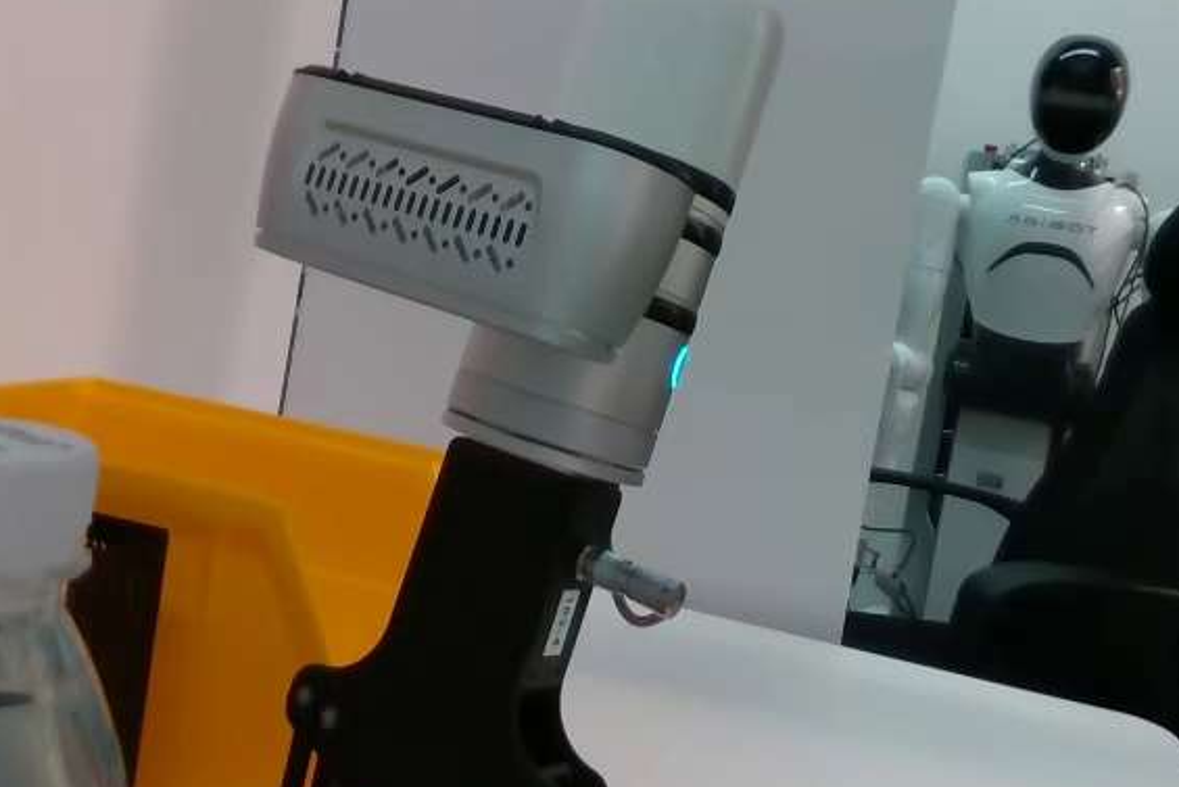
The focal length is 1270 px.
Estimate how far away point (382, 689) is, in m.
0.340
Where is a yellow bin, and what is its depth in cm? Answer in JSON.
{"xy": [201, 497], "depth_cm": 42.0}
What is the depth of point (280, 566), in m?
0.416
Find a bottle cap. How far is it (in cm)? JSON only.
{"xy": [36, 468], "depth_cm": 18.4}
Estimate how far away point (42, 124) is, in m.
0.627
